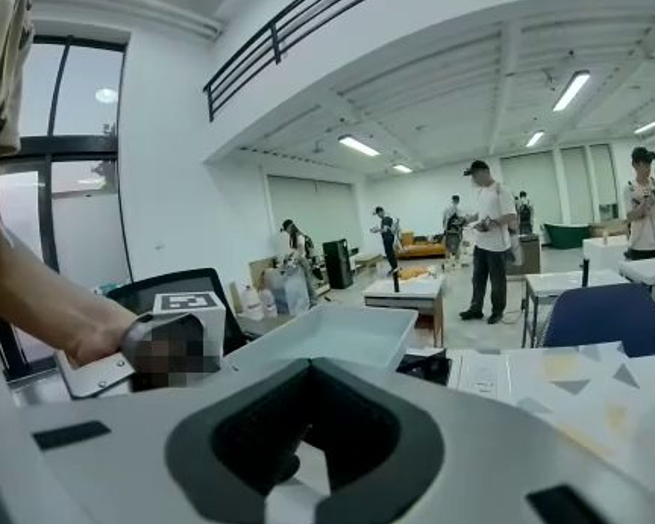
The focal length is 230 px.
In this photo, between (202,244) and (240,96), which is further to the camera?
(202,244)

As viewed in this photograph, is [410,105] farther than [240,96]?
Yes

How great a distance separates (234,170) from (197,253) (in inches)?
57.59

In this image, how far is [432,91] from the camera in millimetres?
2331

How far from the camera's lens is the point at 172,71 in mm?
2333

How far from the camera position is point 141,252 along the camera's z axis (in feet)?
7.720

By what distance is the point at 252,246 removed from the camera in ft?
11.934

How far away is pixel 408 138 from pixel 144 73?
452.5 cm

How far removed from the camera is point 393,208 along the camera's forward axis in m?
5.783

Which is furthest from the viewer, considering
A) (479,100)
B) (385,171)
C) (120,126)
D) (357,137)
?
(385,171)

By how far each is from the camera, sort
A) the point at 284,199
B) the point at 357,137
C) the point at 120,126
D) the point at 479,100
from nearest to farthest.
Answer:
the point at 120,126 → the point at 479,100 → the point at 357,137 → the point at 284,199

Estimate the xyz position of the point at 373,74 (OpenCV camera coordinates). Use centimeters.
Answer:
(51.4, -194.3, 195.3)

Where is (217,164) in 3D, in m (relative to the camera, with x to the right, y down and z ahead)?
(-1.678, -1.495, 3.098)

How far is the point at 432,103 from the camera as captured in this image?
8.661 ft

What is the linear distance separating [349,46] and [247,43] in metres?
1.712

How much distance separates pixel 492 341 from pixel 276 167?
4.139 metres

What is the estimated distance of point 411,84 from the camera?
215.7 centimetres

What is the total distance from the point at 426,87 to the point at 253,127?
2.133 metres

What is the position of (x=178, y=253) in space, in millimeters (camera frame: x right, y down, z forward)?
(-2000, -93, 2719)

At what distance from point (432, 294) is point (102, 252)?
3.538 meters

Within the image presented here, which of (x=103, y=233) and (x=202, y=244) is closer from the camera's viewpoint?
(x=103, y=233)

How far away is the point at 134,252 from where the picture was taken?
228.2cm

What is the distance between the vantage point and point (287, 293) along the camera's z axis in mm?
3445
